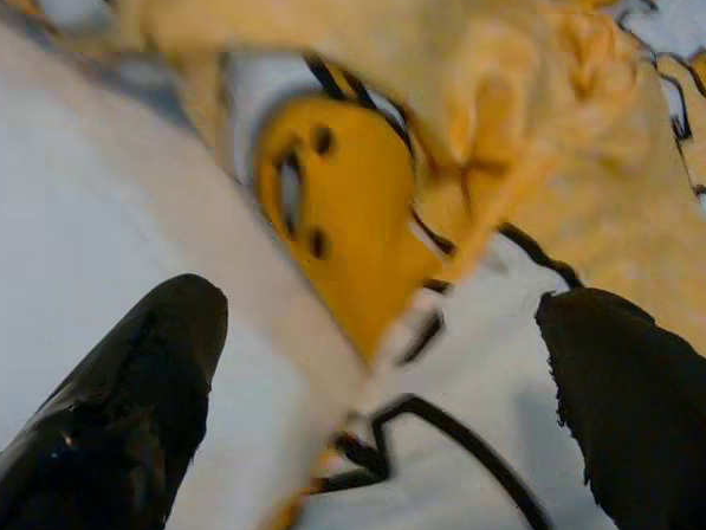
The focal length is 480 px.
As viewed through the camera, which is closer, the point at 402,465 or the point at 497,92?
the point at 402,465

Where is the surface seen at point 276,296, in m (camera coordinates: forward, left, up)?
(0.224, 0.036, -0.015)

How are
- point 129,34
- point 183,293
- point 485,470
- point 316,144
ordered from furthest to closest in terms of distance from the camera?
1. point 129,34
2. point 316,144
3. point 485,470
4. point 183,293

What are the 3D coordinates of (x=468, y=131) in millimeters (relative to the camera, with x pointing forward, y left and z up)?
(229, -56, 64)

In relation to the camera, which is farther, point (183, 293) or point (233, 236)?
point (233, 236)

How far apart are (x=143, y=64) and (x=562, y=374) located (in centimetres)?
24.4

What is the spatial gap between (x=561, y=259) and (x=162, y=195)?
195mm

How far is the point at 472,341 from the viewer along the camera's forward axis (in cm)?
16.5

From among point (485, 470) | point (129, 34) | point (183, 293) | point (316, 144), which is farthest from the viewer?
point (129, 34)

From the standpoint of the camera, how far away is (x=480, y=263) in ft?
0.58

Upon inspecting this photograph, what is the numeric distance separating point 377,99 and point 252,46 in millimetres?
56

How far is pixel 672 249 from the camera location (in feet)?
0.72

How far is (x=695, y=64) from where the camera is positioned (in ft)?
1.28

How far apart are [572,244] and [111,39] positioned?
0.24 meters

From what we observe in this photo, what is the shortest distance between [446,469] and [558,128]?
16.9cm

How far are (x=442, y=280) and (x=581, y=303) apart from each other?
80 mm

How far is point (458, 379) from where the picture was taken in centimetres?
16.1

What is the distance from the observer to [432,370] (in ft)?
0.53

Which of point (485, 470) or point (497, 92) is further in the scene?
point (497, 92)

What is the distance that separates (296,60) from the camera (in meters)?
0.19

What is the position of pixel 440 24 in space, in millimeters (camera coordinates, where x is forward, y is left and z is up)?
(235, -44, 120)

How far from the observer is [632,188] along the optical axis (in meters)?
0.23

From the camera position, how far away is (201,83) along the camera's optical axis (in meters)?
0.21
